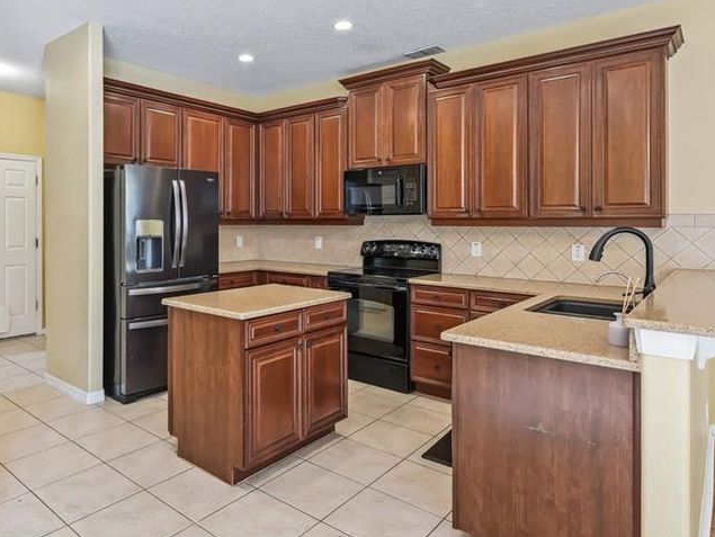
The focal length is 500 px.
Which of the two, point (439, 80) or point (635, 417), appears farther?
point (439, 80)

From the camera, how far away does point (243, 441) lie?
8.29 ft

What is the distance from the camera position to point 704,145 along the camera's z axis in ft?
11.4

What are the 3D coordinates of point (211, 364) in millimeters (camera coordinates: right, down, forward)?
(-783, 500, 2595)

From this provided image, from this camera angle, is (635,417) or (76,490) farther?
(76,490)

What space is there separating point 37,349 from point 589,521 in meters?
5.08

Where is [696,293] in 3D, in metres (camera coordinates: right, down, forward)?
(1.39, 0.09, 2.33)

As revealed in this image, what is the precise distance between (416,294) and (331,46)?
220cm

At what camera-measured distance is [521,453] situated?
6.57ft

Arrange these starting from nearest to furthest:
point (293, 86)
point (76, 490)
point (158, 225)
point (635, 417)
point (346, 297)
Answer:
1. point (635, 417)
2. point (76, 490)
3. point (346, 297)
4. point (158, 225)
5. point (293, 86)

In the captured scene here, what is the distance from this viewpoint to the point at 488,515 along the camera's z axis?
82.5 inches

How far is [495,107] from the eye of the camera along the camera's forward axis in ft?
12.7

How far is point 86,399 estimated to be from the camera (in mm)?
3541

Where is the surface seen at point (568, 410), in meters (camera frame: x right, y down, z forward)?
(0.71, 0.48, 1.91)

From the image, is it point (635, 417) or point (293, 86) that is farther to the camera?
point (293, 86)

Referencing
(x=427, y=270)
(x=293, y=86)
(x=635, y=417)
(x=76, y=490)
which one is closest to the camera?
(x=635, y=417)

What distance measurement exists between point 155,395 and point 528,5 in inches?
155

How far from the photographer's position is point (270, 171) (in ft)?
17.1

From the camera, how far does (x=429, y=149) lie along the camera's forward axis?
4192 millimetres

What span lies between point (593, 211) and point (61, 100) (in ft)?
13.1

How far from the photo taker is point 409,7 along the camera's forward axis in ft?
11.1

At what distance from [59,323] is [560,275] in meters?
3.92

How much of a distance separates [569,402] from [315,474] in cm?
145
